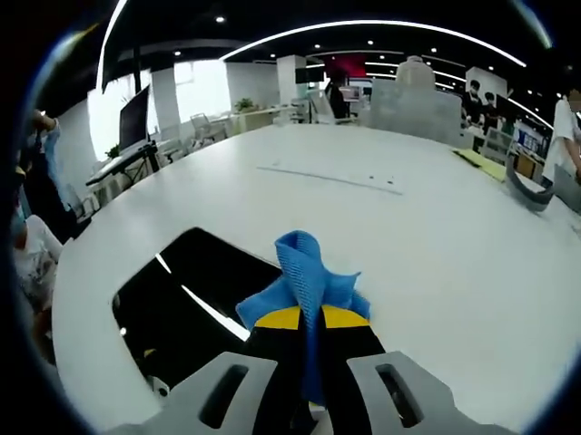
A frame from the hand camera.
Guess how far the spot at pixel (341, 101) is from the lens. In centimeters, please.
approx. 167.5 centimeters
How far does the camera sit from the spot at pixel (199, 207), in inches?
approx. 10.9 inches
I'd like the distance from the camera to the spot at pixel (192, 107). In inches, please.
approx. 139.9 inches
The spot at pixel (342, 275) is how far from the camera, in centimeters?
approx. 12.9 centimeters
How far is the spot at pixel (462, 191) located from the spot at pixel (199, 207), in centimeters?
approx. 47.3 centimeters
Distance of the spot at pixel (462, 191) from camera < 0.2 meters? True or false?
false
